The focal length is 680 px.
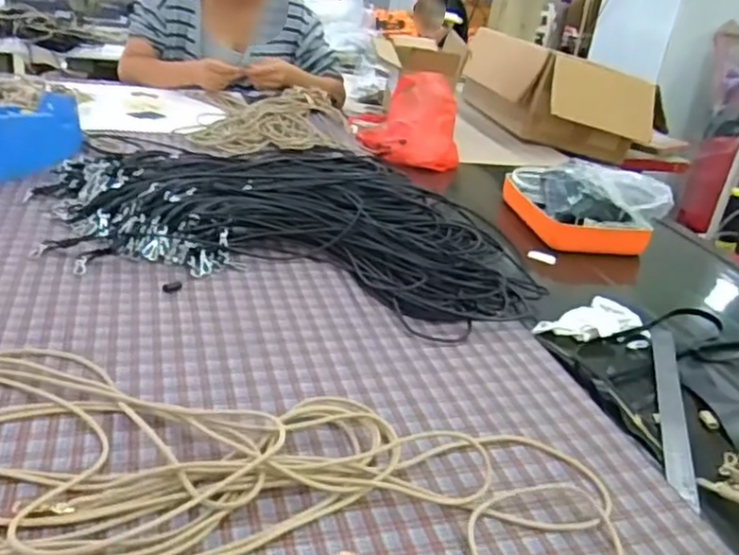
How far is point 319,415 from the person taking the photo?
595 mm

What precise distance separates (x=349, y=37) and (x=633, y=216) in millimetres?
1860

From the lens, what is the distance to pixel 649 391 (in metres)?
0.765

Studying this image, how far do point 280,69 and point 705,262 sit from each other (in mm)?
1068

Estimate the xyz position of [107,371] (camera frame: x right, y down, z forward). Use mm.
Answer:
(-244, 87, 641)

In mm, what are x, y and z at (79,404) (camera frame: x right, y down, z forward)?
(-247, 108, 589)

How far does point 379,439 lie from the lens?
23.01 inches

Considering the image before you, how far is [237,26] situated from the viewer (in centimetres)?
176.0

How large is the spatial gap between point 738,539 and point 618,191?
2.349 feet

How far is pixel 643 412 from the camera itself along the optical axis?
0.731 metres

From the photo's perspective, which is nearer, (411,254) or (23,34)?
(411,254)

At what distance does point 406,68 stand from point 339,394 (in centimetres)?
117.8

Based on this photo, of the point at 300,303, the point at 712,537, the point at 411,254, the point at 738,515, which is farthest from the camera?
the point at 411,254

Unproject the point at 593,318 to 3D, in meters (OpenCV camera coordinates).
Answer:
(0.293, 0.053, 0.886)

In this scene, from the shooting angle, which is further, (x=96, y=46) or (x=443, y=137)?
(x=96, y=46)

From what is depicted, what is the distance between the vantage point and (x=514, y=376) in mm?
705

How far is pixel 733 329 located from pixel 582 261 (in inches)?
16.07

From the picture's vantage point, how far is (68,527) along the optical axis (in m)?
0.474

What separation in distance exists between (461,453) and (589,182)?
738mm

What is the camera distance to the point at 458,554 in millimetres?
484

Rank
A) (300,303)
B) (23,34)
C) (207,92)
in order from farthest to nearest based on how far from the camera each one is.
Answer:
(23,34) > (207,92) > (300,303)

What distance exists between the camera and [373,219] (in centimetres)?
94.4

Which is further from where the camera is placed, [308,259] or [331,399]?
[308,259]
